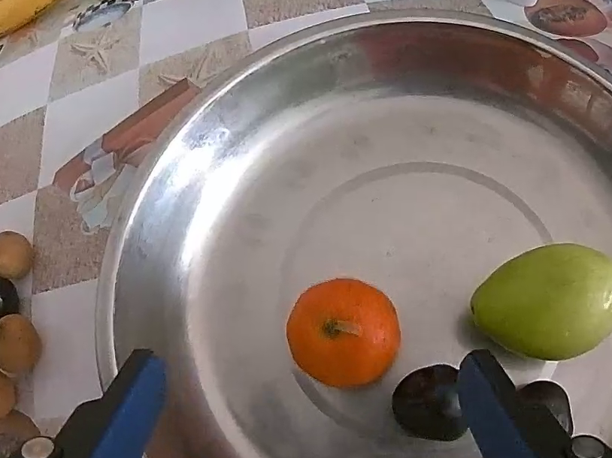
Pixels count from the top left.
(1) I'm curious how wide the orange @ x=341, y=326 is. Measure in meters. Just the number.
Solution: 0.036
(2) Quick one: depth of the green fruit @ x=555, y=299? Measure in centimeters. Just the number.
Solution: 12.4
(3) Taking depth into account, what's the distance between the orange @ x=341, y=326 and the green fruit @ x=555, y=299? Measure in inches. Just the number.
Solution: 2.6
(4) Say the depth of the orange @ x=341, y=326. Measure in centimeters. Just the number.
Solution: 13.7
